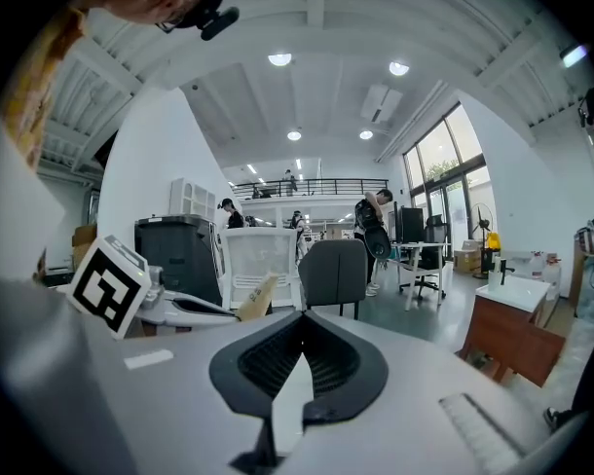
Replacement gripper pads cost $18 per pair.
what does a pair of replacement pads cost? $18
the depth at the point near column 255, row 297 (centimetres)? Estimated at 19 cm.
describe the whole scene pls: The gripper's dark jaws are at the bottom centre over a grey surface, with a black-and-white square marker on the left. Behind them are a white mesh chair, a dark chair, a big dark bin and several people in a white industrial-style room. There's a railed upper level at the back and tall windows on the right.
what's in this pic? A fisheye view from a gripper in a bright, high-ceilinged workspace, with chairs, desks and a few people in the background.
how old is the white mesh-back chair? can't tell from a photo
